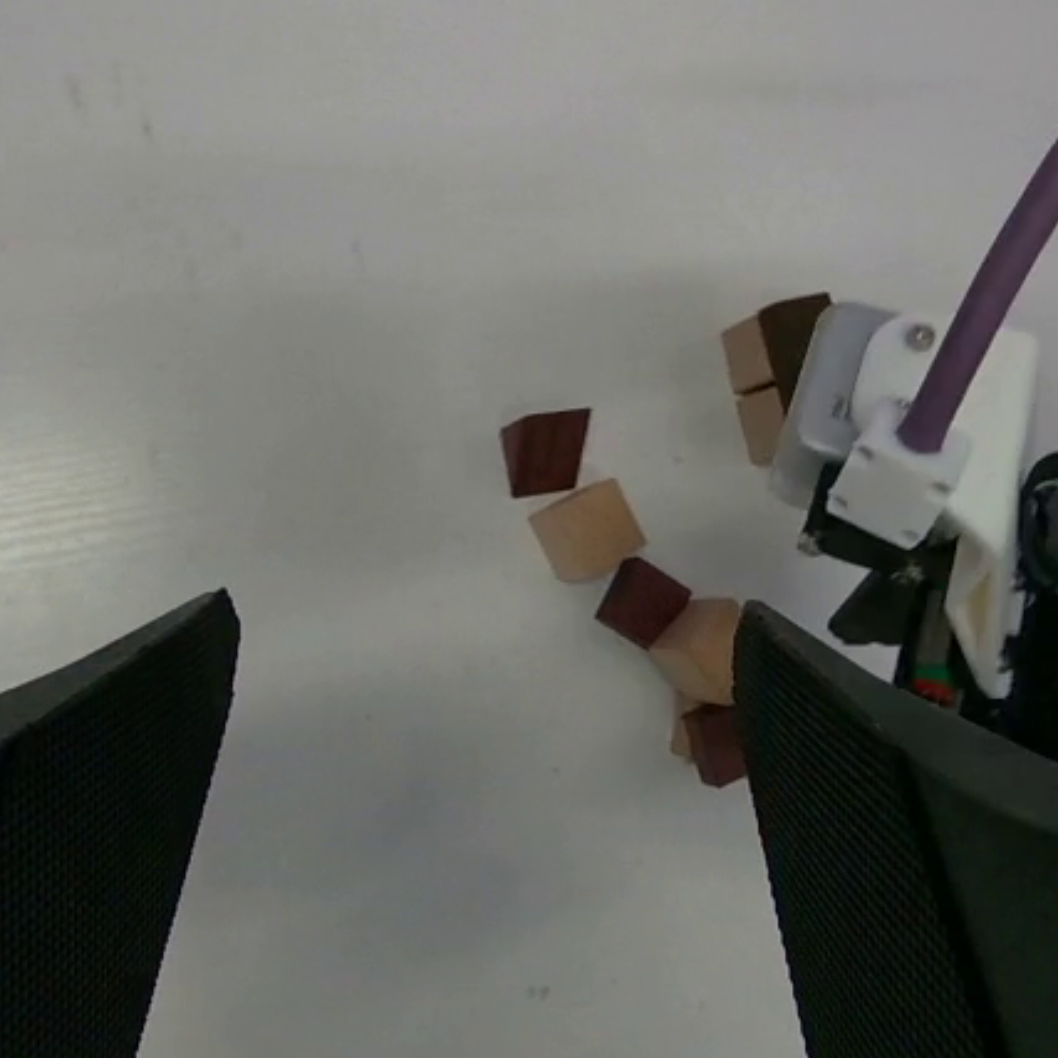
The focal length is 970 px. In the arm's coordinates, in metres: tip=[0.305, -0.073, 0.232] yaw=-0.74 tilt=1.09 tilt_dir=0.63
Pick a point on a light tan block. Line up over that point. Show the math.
Light tan block: at (588, 529)
Where the gripper would land: (290, 640)
Error right in the image ≈ 0.107 m
Error up in the image ≈ 0.044 m
Image right, in the arm's axes = (cos(yaw), sin(yaw)) = (cos(-0.74), sin(-0.74)) = (0.738, -0.674)
Image up, in the arm's axes = (-sin(yaw), cos(yaw)) = (0.674, 0.738)
Move = error right × image right + error up × image up = 0.107 × (0.738, -0.674) + 0.044 × (0.674, 0.738) = (0.109, -0.040) m
Goal = tip + move = (0.305, -0.073) + (0.109, -0.040) = (0.414, -0.113) m
Length of the move = √(0.109² + (-0.040)²) = 0.116 m
Lined up before moving (within 0.02 m)? 0.116 ≥ 0.02, so no
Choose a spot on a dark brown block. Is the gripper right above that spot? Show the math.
Dark brown block: at (645, 600)
Where the gripper would land: (290, 640)
Error right in the image ≈ 0.140 m
Error up in the image ≈ 0.018 m
Image right, in the arm's axes = (cos(yaw), sin(yaw)) = (cos(-0.74), sin(-0.74)) = (0.738, -0.674)
Image up, in the arm's axes = (-sin(yaw), cos(yaw)) = (0.674, 0.738)
Move = error right × image right + error up × image up = 0.140 × (0.738, -0.674) + 0.018 × (0.674, 0.738) = (0.115, -0.081) m
Goal = tip + move = (0.305, -0.073) + (0.115, -0.081) = (0.420, -0.154) m
Length of the move = √(0.115² + (-0.081)²) = 0.141 m
Lined up (within 0.02 m)? 0.141 ≥ 0.02, so no
